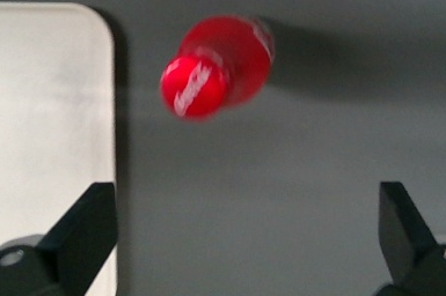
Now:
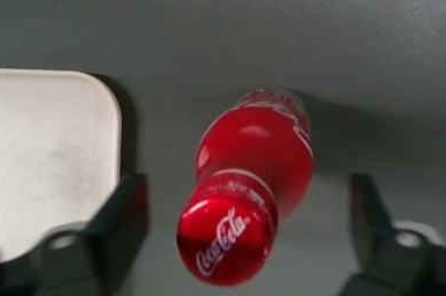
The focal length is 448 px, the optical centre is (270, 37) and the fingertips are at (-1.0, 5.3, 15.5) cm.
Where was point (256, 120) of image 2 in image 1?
[222, 23]
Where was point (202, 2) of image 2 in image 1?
out of view
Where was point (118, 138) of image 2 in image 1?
[112, 62]
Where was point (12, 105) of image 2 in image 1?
[16, 35]
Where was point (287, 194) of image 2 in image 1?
[247, 76]
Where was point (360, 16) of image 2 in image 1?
out of view
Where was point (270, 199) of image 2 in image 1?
[228, 64]
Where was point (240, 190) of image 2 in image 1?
[205, 54]
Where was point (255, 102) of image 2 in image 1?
[225, 16]
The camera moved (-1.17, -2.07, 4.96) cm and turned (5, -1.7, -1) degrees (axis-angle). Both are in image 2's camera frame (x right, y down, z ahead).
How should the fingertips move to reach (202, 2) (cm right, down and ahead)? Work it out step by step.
Same point in image 1: out of view, so can't triangulate
Depth by eye ≈ 30.0 cm
Right of the camera = (x - centre x) · depth / focal length = (202 - 270) · 30.0 / 448 = -4.6 cm
Down from the camera = (y - centre y) · depth / focal length = (2 - 37) · 30.0 / 448 = -2.3 cm
Offset = (right, down, depth) - fingertips = (-4.6, -2.3, 30.0) - (-1.0, 5.3, 15.5) = (-3.6, -7.6, 14.5) cm
Between the fingers? no
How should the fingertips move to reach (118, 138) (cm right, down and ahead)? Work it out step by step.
Same point in image 1: (112, 62)
Lens distortion: small
Corrected for the turn = (112, 62) rotated by (-5, 1.7, 1) degrees = (125, 98)
Parallax in y = 98 - 138 = -40 px
Pixels from centre = 98 - 37 = 61 px
Depth = (focal length · move down - pixels from centre · move ahead) / parallax = (448 · (-2.07) - 61 · 4.96) / (-40) = (-927.36 - 302.56) / (-40) = -1229.92 / (-40) = 30.7 cm
Right of the camera = (x - centre x) · depth / focal length = (118 - 270) · 30.7 / 448 = -10.4 cm
Down from the camera = (y - centre y) · depth / focal length = (138 - 37) · 30.7 / 448 = 6.9 cm
Offset = (right, down, depth) - fingertips = (-10.4, 6.9, 30.7) - (-1.0, 5.3, 15.5) = (-9.4, 1.6, 15.2) cm
Between the fingers? no
